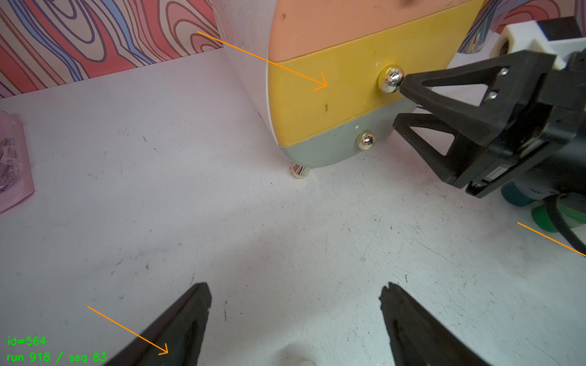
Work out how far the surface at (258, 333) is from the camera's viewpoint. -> 20.8 cm
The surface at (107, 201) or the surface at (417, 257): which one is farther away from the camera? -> the surface at (107, 201)
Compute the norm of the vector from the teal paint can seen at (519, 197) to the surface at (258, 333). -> 35.4 cm
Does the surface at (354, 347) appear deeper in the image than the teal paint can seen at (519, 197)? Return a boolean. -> false
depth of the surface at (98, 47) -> 41.6 cm
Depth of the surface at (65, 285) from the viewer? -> 23.2 cm
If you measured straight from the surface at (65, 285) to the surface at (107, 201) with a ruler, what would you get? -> 9.9 cm
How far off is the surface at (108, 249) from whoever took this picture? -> 25.1 cm
